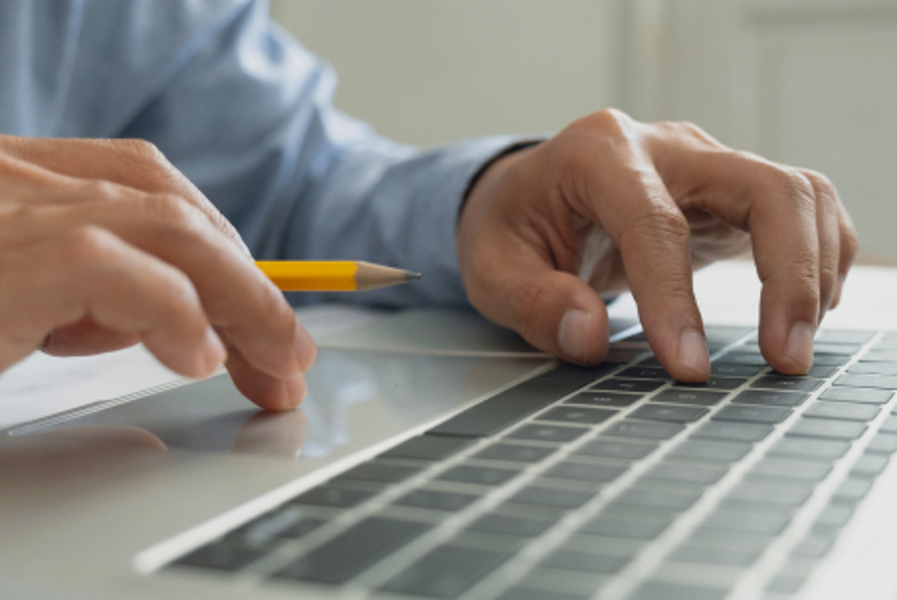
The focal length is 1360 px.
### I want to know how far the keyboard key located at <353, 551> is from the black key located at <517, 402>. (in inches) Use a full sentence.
Taking depth into account, the keyboard key located at <353, 551> and the black key located at <517, 402> are 4.5 in apart.

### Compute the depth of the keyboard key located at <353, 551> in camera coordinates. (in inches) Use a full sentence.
As far as I can tell, the keyboard key located at <353, 551> is 11.2 in from the camera.

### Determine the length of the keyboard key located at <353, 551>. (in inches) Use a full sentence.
In the real world, the longest dimension of the keyboard key located at <353, 551> is about 1.3 in.

